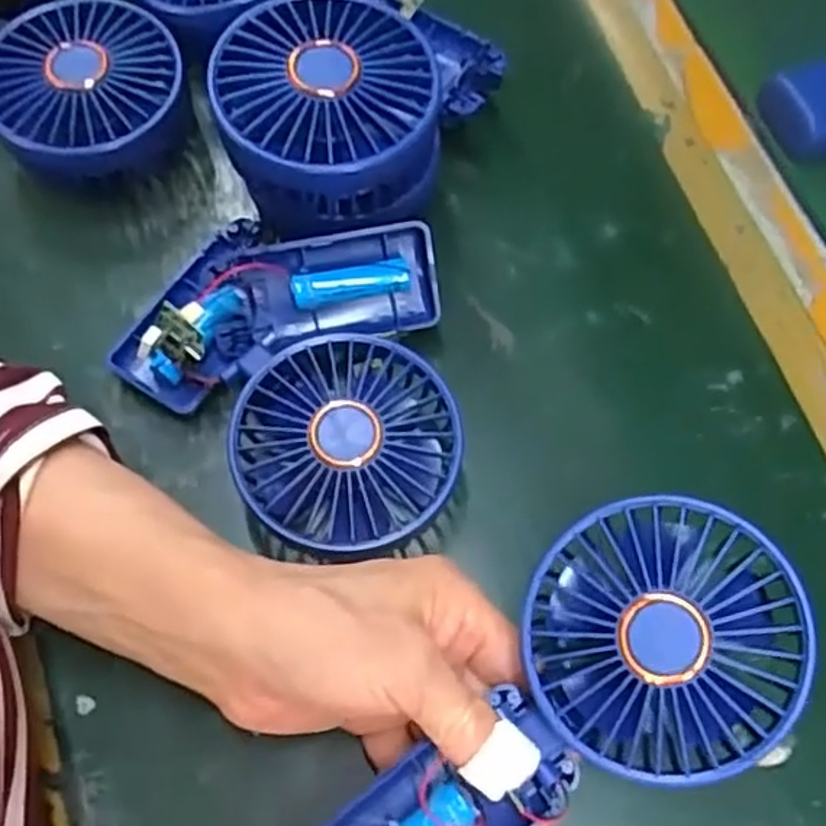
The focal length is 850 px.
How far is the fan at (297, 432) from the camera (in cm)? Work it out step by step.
Endpoints: (117, 376), (442, 378)
Physical span ≈ 13.3 cm
Apparent span = sqrt((442 - 117)^2 + (378 - 376)^2) = 325 px
Distance from the camera = focal length * physical span / apparent span = 850 * 13.3 / 325 = 34.8 cm
